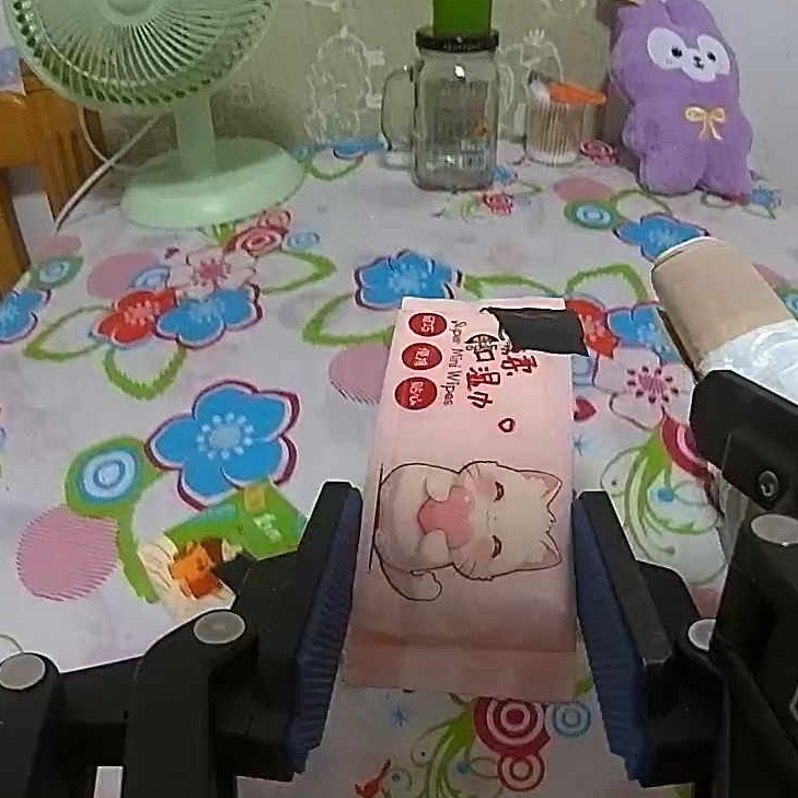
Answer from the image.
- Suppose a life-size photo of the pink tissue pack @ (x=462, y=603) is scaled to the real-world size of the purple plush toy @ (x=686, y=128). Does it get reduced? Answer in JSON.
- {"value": "no"}
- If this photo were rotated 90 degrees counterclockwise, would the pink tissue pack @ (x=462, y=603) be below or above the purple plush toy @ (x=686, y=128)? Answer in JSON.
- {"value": "below"}
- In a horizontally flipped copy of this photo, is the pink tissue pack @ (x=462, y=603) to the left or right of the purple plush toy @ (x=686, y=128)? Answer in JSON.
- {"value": "right"}
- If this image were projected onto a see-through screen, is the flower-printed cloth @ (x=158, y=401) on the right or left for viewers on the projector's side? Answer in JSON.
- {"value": "left"}
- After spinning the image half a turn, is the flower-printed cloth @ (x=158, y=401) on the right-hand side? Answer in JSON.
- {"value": "yes"}
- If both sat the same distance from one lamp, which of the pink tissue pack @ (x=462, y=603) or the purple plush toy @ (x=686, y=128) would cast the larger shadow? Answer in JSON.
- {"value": "the purple plush toy"}
